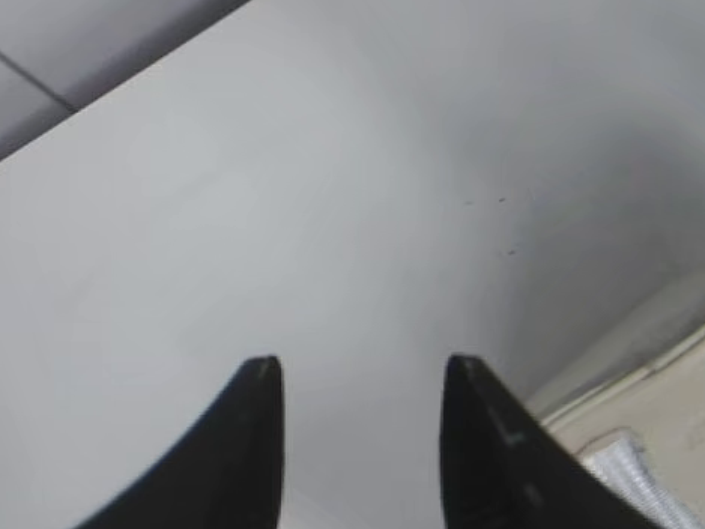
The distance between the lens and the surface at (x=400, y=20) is 44.8 centimeters.
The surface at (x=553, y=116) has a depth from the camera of 42.8 centimeters.
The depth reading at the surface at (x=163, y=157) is 45.1 centimeters.
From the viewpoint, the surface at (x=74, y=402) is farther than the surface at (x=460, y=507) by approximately 32.7 centimeters.
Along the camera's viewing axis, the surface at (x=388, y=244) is 42.7 centimeters out.
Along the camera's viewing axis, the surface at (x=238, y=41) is 45.8 centimeters out.
